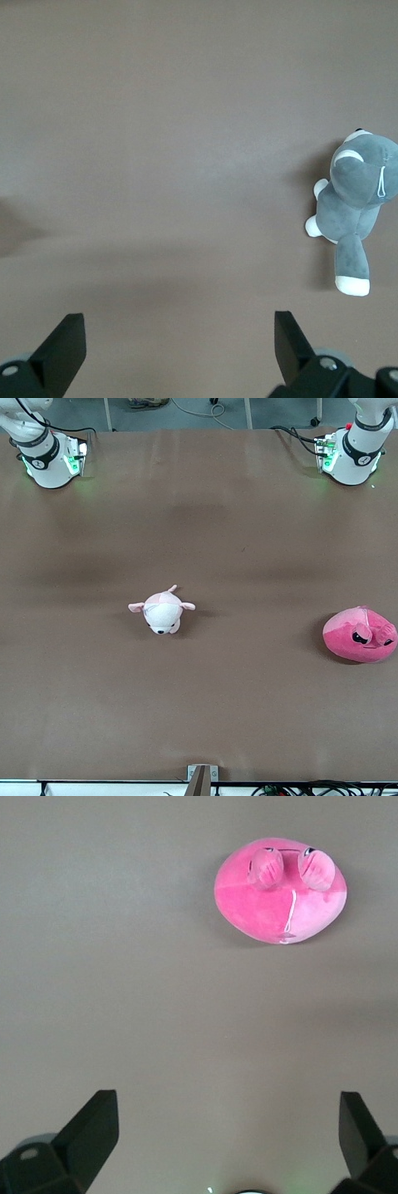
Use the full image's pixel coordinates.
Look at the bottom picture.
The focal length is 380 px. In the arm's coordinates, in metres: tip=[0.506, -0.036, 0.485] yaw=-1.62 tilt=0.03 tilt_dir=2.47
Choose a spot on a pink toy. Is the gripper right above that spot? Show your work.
Pink toy: pixel (278, 895)
Spot straight below the gripper: (251, 977)
Offset right in the picture ≈ 0.041 m
Offset up in the picture ≈ 0.122 m
Picture right, in the arm's axes = (cos(yaw), sin(yaw)) = (cos(-1.62), sin(-1.62)) = (-0.049, -0.999)
Picture up, in the arm's axes = (-sin(yaw), cos(yaw)) = (0.999, -0.049)
Move = offset right × picture right + offset up × picture up = 0.041 × (-0.049, -0.999) + 0.122 × (0.999, -0.049) = (0.120, -0.047) m
Goal = tip + move = (0.506, -0.036) + (0.120, -0.047) = (0.626, -0.083) m
Length of the move = √(0.120² + (-0.047)²) = 0.129 m
Lined up (within 0.02 m)? 0.129 ≥ 0.02, so no
